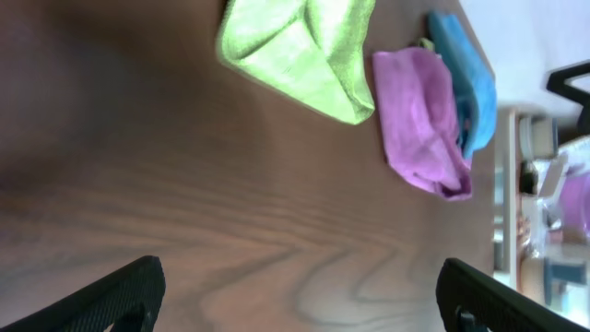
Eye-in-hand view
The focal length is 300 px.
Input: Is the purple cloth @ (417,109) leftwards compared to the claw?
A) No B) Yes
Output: A) No
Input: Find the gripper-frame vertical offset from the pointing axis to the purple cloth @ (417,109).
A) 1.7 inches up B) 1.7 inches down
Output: B) 1.7 inches down
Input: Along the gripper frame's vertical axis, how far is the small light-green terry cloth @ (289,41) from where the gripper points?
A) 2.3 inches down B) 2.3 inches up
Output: B) 2.3 inches up
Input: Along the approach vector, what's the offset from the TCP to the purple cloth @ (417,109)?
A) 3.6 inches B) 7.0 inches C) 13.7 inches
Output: C) 13.7 inches
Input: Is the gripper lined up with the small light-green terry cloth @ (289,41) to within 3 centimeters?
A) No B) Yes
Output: A) No
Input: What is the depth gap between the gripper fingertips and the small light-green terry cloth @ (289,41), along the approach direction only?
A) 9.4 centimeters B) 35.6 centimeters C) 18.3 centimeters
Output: C) 18.3 centimeters
